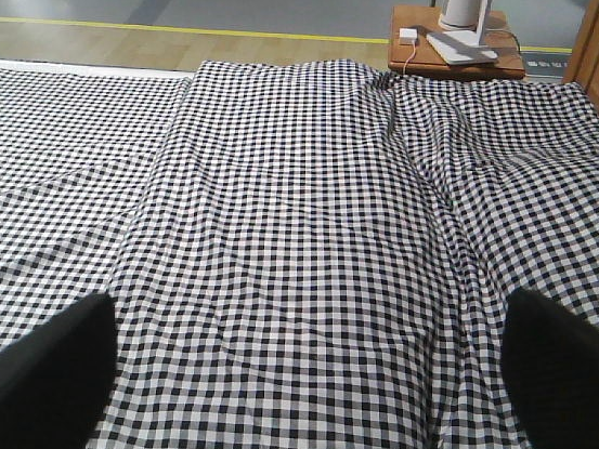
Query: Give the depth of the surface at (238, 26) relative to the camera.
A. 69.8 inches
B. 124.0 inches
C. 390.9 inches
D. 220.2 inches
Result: B
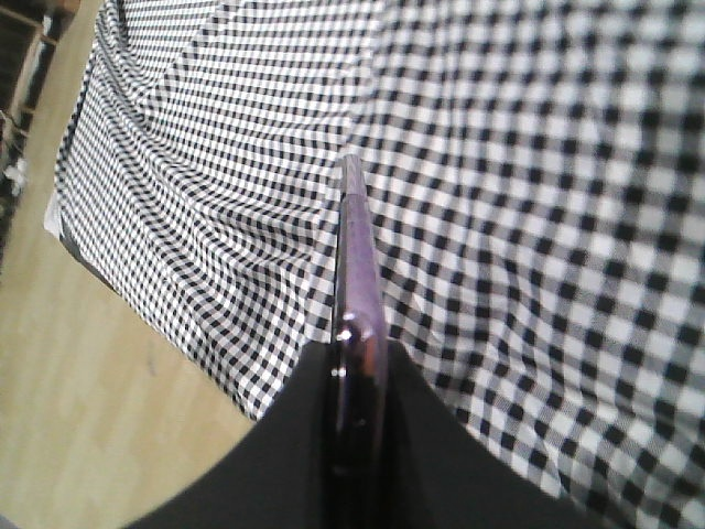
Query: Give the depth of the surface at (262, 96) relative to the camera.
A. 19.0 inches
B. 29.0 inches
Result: B
